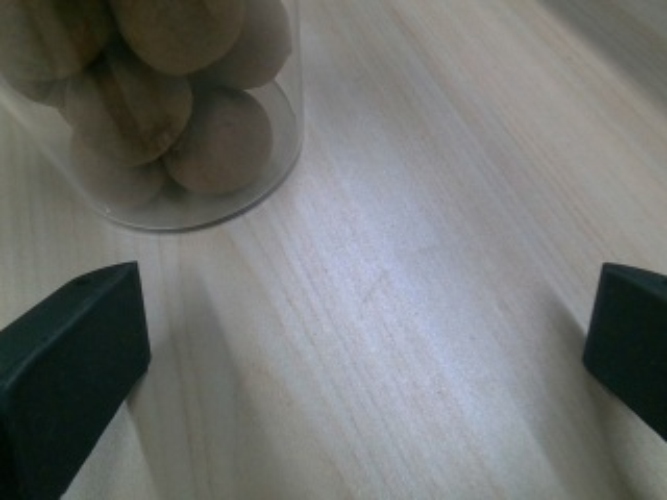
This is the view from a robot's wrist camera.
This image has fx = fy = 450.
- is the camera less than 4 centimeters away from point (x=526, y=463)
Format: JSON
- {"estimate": false}
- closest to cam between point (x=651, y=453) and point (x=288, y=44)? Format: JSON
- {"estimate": "point (x=651, y=453)"}
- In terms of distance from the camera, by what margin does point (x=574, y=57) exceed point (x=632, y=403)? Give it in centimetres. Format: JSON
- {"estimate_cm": 9.3}
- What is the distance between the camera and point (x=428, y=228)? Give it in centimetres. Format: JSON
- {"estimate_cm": 13.6}
